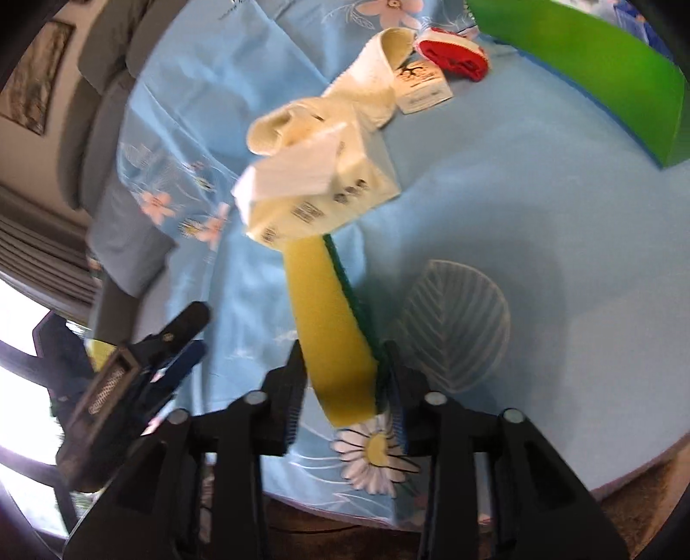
> How far off is the paper tag @ (422, 88) from whoever took this picture in inches?
7.2 inches
> How far is the paper tag @ (422, 88) away from the spot at pixel (487, 379) in inches?
9.1 inches
> Looking at this photo, what's the depth of the spot at pixel (197, 84) in inches?
11.7 inches
> How far does the spot at pixel (371, 181) lie from the point of view of this shot in inches?
6.5 inches
> Of the spot at pixel (487, 379) and the spot at pixel (317, 414), which sits deeper in the scene?
the spot at pixel (317, 414)
